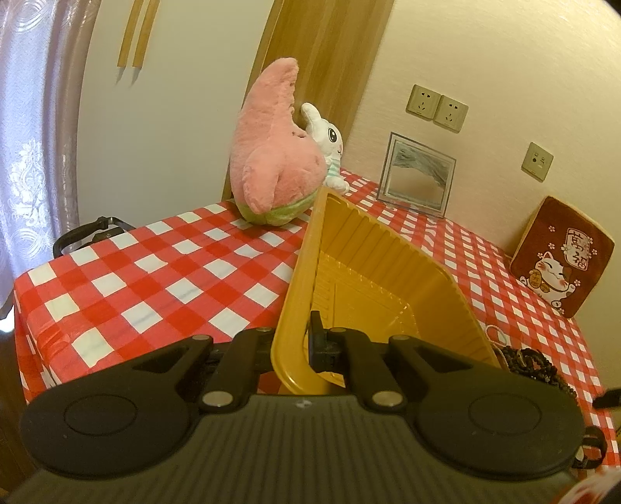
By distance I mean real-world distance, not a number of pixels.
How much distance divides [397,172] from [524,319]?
0.454 metres

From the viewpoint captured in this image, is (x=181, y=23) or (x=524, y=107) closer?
(x=181, y=23)

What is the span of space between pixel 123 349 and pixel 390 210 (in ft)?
2.068

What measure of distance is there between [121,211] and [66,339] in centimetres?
64.0

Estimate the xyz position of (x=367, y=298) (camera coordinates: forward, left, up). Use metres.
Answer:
(0.321, -0.073, -0.060)

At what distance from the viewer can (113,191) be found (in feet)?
2.240

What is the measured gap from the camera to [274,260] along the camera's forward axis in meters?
0.356

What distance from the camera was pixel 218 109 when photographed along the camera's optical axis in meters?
0.434

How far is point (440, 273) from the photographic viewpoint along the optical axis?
33.7 centimetres

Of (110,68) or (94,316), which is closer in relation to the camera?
(94,316)

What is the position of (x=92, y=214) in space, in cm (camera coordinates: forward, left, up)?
(80.7, 73.4, 10.8)

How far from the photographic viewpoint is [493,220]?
725 millimetres

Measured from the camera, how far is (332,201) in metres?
0.322

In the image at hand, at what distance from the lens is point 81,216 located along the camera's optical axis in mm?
874

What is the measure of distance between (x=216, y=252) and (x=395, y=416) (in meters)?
0.306

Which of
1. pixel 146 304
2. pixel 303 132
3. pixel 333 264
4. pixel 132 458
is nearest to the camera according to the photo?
pixel 132 458

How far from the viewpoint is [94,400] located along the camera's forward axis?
48 mm

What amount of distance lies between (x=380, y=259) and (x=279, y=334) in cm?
25.7

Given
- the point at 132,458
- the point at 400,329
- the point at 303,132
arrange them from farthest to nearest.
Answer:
the point at 303,132 > the point at 400,329 > the point at 132,458

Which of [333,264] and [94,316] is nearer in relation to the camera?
[94,316]

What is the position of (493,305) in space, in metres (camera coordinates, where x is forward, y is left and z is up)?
(0.423, -0.336, -0.106)

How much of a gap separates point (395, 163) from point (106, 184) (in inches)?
31.72

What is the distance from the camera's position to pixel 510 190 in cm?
67.2
